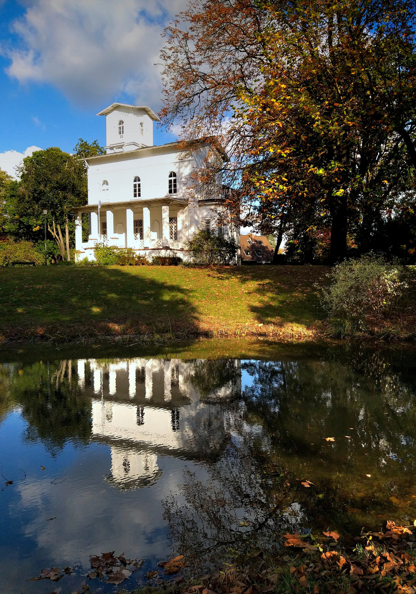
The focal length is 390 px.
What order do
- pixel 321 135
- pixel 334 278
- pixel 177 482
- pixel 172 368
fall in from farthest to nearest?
pixel 334 278
pixel 321 135
pixel 172 368
pixel 177 482

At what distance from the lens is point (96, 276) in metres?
20.6

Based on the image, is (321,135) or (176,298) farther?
(176,298)

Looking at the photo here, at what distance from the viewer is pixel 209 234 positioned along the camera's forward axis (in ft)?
91.0

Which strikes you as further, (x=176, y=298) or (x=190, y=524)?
(x=176, y=298)

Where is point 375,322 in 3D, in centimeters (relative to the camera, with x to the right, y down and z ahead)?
(584, 89, 1370)

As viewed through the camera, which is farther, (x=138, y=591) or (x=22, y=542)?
(x=22, y=542)

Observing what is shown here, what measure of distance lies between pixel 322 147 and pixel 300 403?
9.75 meters

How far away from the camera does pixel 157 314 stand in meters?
15.1

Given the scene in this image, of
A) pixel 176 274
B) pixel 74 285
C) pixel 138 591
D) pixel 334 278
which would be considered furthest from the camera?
pixel 176 274

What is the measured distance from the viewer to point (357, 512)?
3467 millimetres

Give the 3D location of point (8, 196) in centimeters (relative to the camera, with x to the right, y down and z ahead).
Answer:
(-2448, -1239, 4809)

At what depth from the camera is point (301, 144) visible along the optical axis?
14023 mm

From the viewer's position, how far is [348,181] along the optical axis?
14.9 m

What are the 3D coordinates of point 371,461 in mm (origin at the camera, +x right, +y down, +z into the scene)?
(1842, 1855, 4410)

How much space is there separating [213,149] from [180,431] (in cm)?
1733

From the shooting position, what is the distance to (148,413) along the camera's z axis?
6168mm

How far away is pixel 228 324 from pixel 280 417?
8877 millimetres

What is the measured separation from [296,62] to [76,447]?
14814 millimetres

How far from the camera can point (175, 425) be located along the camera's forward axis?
5.57 m

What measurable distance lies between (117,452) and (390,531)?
2.98 meters

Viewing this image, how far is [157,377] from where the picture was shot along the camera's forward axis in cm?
842

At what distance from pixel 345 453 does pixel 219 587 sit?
8.38 feet
